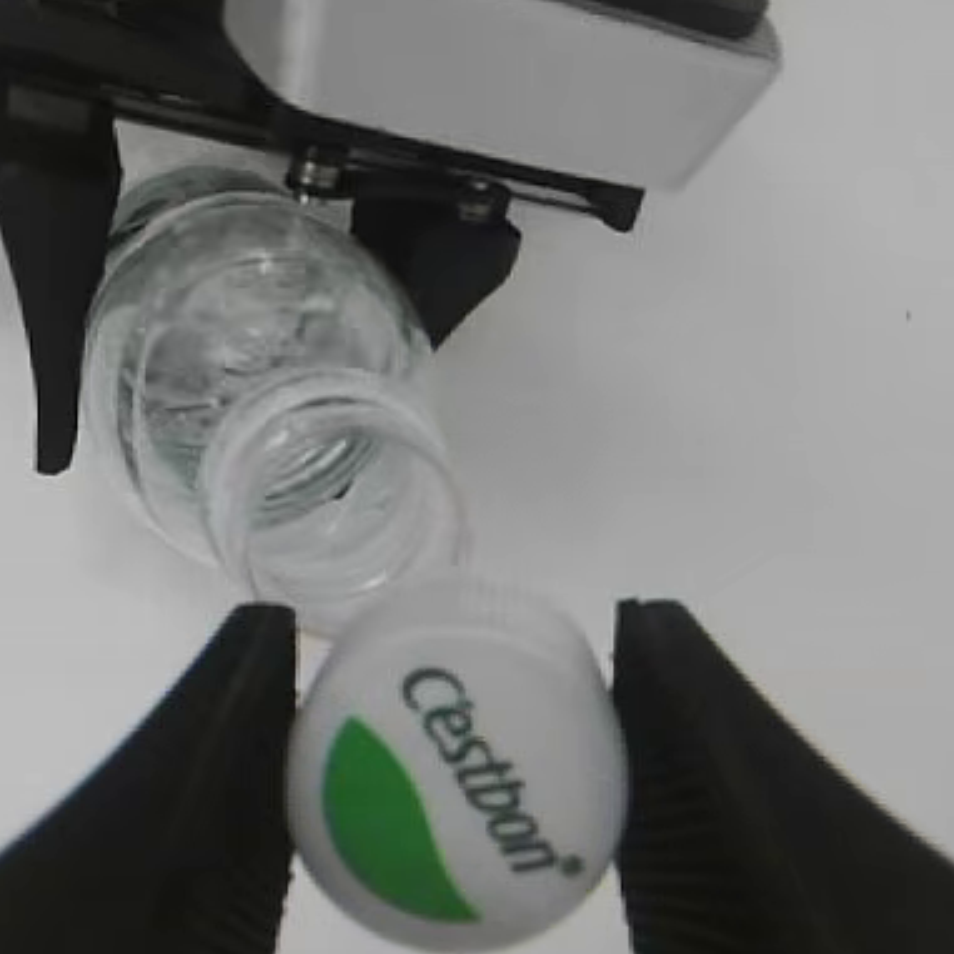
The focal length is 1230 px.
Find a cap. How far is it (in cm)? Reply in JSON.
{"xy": [461, 764], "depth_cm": 10.3}
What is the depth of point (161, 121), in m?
0.233
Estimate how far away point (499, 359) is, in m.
0.331
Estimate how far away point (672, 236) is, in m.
0.334
